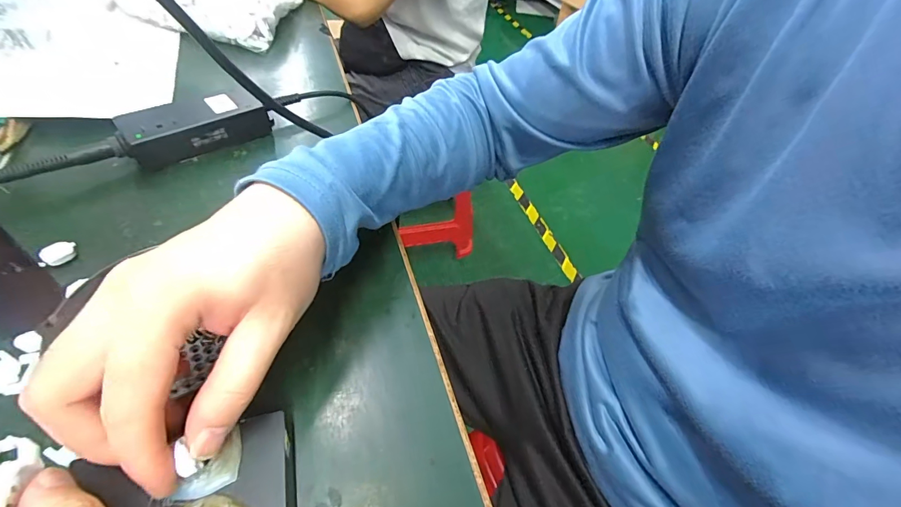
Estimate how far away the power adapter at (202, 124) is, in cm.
36.2
